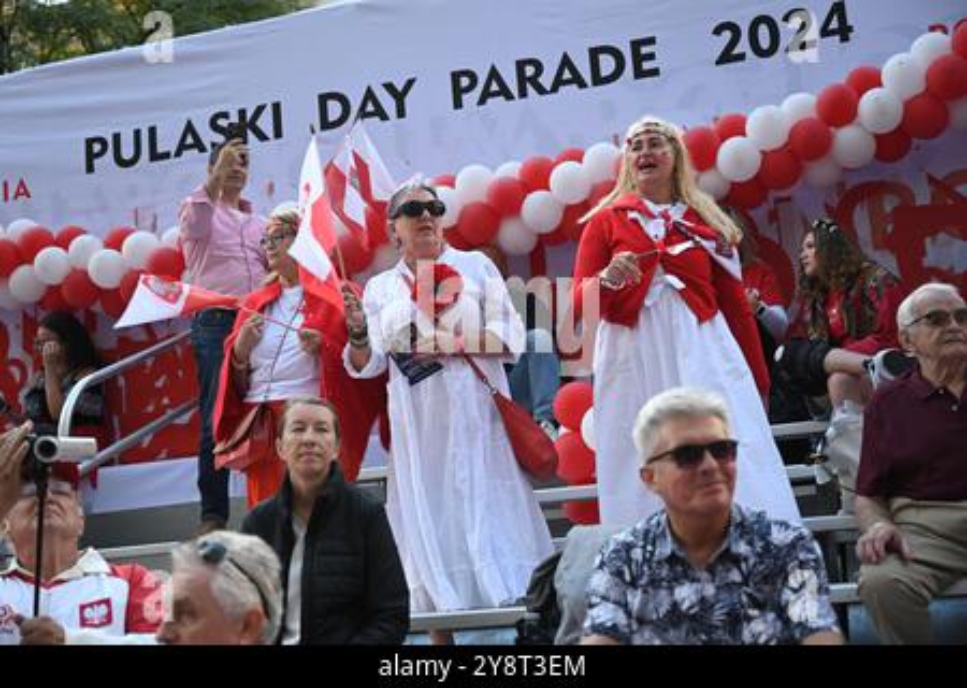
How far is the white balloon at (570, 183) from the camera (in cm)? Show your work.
Edges: (570, 161), (570, 205)
Actual size ≈ 21.4 cm
Size in pixels = 205 - 161 = 44 px
Focal length ≈ 1680 px
Depth = focal length * actual size / size in pixels = 1680 * 21.4 / 44 = 817.1 cm
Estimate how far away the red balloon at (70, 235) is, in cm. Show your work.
Edges: (56, 245), (79, 226)
Actual size ≈ 16.7 cm
Size in pixels = sqrt((79 - 56)^2 + (245 - 226)^2) = 30 px
Depth = focal length * actual size / size in pixels = 1680 * 16.7 / 30 = 935.2 cm
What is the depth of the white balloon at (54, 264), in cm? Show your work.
Edges: (51, 246), (51, 286)
Actual size ≈ 22.0 cm
Size in pixels = 286 - 246 = 40 px
Depth = focal length * actual size / size in pixels = 1680 * 22.0 / 40 = 924.0 cm
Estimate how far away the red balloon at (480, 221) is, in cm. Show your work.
Edges: (463, 208), (493, 239)
Actual size ≈ 21.4 cm
Size in pixels = sqrt((493 - 463)^2 + (239 - 208)^2) = 43 px
Depth = focal length * actual size / size in pixels = 1680 * 21.4 / 43 = 836.1 cm
